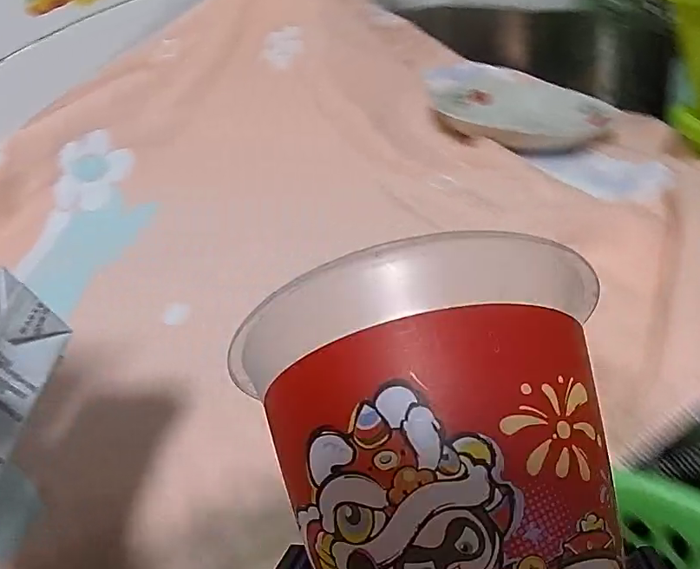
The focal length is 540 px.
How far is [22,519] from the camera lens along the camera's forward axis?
0.223m

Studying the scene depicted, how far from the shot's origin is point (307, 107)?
514mm

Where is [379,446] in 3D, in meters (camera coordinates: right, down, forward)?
(0.004, 0.026, 0.082)

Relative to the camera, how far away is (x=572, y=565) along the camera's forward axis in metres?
0.073

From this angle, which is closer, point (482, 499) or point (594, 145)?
point (482, 499)

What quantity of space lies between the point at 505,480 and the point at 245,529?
183mm

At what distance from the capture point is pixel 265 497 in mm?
224

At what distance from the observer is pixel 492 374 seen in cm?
8.4

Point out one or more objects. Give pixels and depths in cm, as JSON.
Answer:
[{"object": "white plate", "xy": [521, 108], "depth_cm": 53.8}, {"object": "peach flowered cloth", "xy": [296, 173], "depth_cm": 47.9}, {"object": "red printed plastic cup", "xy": [461, 565], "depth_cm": 7.2}]

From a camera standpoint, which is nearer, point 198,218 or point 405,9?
point 198,218

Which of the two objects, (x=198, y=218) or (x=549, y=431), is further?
(x=198, y=218)

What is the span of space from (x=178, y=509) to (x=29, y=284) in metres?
0.352

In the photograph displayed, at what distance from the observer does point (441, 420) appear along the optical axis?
8.1cm

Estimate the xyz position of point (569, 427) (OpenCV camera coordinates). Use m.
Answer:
(0.038, 0.024, 0.084)

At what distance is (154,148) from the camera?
0.562 metres

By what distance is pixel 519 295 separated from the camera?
0.295 ft

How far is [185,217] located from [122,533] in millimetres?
306
